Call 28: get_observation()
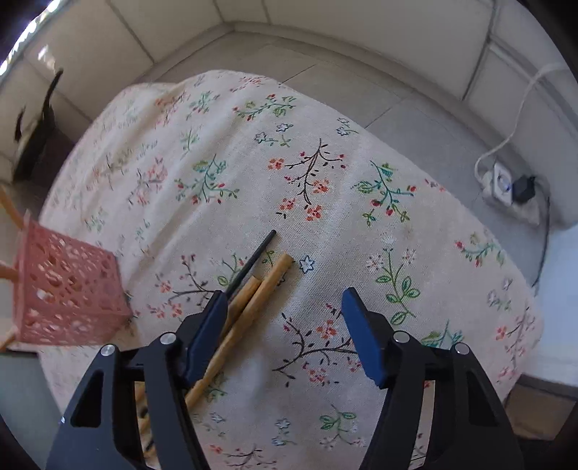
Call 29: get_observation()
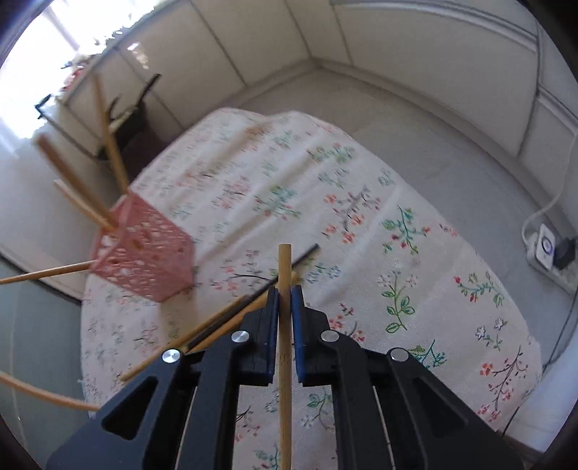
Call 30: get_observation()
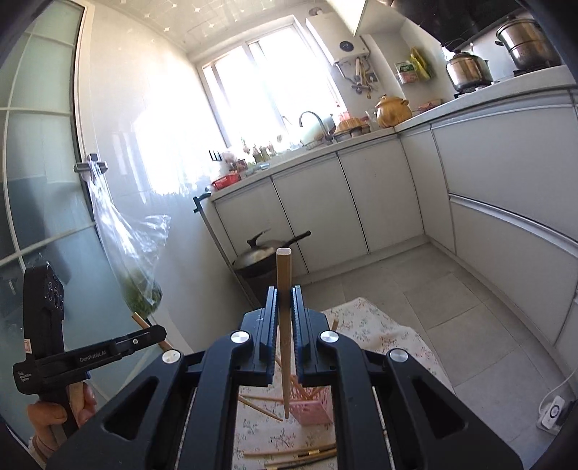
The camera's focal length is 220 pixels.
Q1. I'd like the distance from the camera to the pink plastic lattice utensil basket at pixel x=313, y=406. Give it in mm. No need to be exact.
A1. 297

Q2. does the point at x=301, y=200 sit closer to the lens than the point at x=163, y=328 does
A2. No

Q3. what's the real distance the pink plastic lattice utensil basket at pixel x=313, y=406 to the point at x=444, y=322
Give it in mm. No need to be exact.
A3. 692

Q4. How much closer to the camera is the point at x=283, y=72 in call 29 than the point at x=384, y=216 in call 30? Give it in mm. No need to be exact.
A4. 276

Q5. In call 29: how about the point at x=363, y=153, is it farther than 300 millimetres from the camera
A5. No

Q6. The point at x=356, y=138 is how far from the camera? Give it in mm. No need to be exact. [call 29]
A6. 601

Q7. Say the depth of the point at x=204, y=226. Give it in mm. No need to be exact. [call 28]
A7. 148

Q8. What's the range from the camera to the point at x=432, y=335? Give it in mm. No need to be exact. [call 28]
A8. 100

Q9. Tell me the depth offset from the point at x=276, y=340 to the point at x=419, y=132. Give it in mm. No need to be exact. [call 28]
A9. 294

